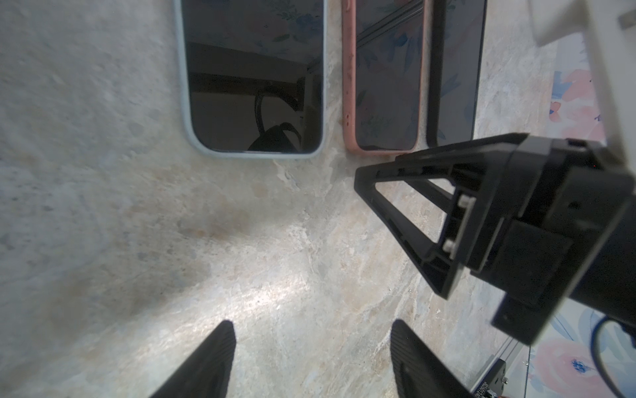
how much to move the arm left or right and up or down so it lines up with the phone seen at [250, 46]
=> 2.7 centimeters to the left; 10.3 centimeters up
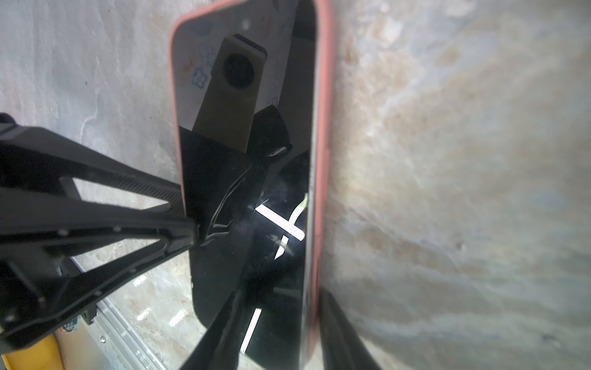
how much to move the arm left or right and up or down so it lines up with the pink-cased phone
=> 1.5 centimeters to the right; 10.1 centimeters up
